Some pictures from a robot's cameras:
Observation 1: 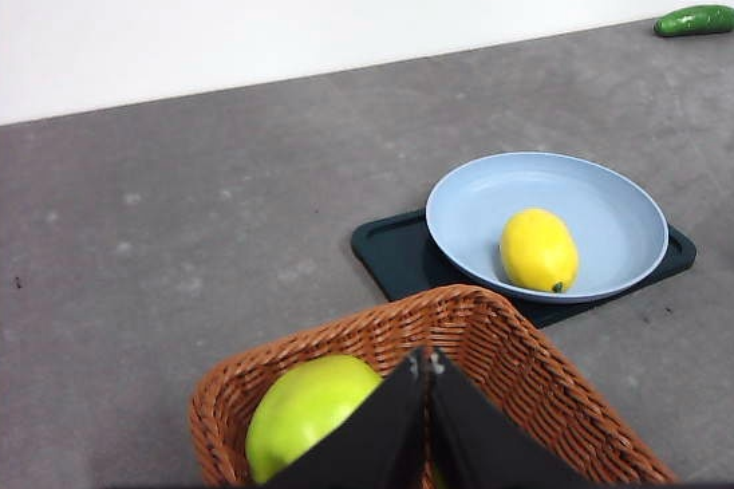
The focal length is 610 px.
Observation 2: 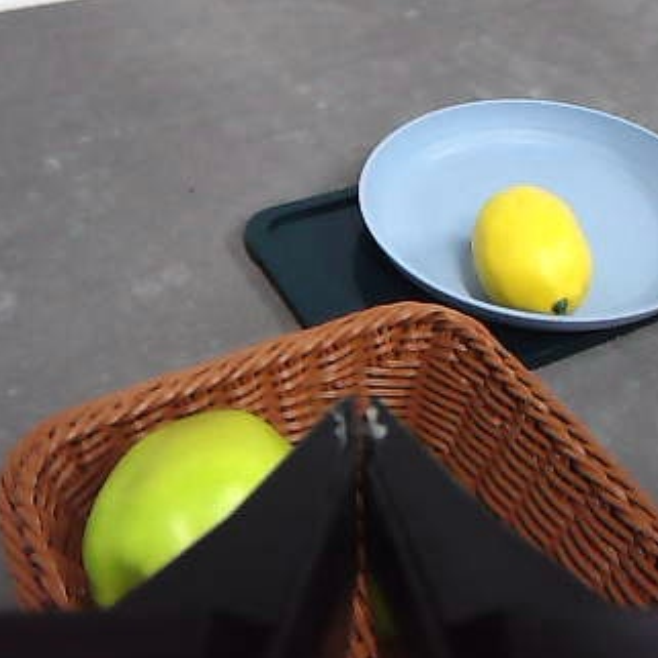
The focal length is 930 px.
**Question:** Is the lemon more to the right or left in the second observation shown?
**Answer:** right

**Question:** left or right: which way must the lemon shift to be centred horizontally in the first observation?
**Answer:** left

